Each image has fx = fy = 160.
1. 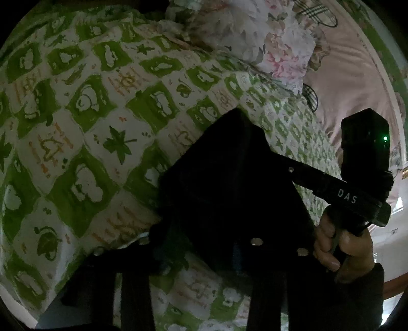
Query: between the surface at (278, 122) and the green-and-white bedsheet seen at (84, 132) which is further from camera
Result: the surface at (278, 122)
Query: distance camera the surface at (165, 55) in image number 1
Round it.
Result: 0.15 m
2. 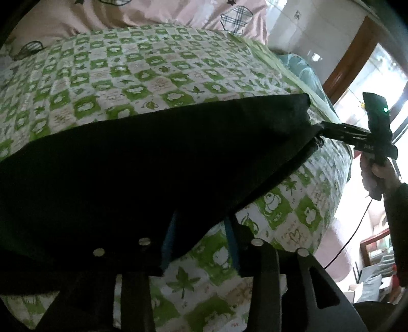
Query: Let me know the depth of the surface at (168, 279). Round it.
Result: 0.11 m
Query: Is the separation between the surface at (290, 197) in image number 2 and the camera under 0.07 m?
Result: nope
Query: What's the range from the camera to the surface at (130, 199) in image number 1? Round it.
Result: 0.10 m
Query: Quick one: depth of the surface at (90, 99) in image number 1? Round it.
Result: 0.09 m
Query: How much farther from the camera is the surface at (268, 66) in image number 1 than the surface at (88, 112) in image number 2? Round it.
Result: 0.10 m
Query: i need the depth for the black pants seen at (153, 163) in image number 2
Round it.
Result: 0.14 m
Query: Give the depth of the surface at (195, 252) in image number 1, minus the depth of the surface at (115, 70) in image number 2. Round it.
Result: -0.10 m
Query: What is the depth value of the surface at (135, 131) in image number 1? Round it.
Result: 0.11 m
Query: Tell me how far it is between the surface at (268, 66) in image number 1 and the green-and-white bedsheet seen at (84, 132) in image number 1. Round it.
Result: 0.34 m
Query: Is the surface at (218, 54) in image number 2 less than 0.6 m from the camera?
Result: yep
